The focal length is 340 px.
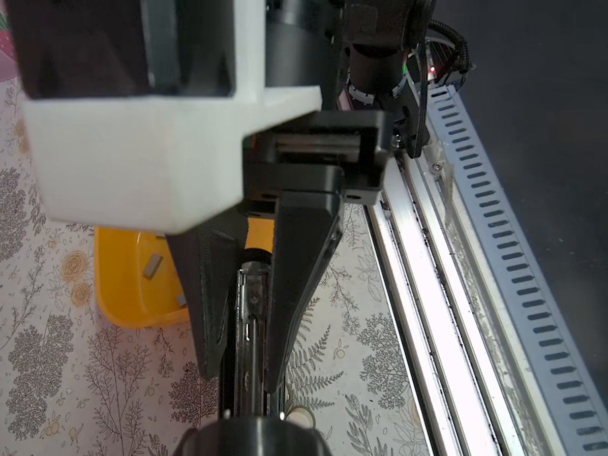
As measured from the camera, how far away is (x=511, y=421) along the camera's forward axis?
0.311 meters

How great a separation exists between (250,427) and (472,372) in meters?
0.322

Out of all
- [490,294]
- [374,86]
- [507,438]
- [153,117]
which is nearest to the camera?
[153,117]

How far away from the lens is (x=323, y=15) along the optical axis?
0.474 ft

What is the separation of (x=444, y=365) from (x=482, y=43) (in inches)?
14.56

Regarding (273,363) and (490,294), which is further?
(490,294)

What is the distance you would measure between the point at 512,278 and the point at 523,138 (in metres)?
0.153

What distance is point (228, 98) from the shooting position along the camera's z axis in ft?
0.207

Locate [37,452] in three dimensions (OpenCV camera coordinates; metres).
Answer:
(-0.291, 0.229, 0.321)

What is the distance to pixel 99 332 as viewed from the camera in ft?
1.207

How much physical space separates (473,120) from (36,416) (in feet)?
1.935

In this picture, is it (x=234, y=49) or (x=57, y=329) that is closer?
(x=234, y=49)

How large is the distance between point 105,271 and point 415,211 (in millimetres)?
340

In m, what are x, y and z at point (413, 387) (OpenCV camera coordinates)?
(0.102, 0.144, 0.339)

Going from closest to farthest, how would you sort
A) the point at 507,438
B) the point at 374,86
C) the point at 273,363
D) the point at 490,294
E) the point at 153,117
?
the point at 153,117, the point at 273,363, the point at 507,438, the point at 490,294, the point at 374,86

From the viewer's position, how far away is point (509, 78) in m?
0.448

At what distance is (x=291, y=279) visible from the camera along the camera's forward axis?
0.407 ft

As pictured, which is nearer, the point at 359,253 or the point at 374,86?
the point at 359,253

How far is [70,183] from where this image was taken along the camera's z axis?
0.052m

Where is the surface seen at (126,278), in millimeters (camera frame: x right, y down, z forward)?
(-206, 54, 364)

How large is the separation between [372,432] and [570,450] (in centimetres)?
15.3

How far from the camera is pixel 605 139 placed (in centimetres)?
40.6

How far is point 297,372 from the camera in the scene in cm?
33.8
